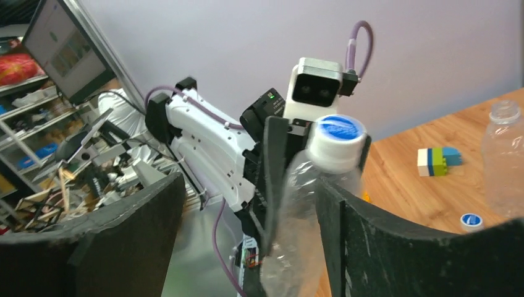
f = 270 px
<question>If this camera image were flipped horizontally once, which side of the white cap at (337,139) would the bottle at (503,142) be on: left or right?</question>
<answer>left</answer>
<question>After turning the image a quarter turn counterclockwise, would the white cap at (337,139) sit above or below the bottle at (503,142)?</question>
<answer>below</answer>
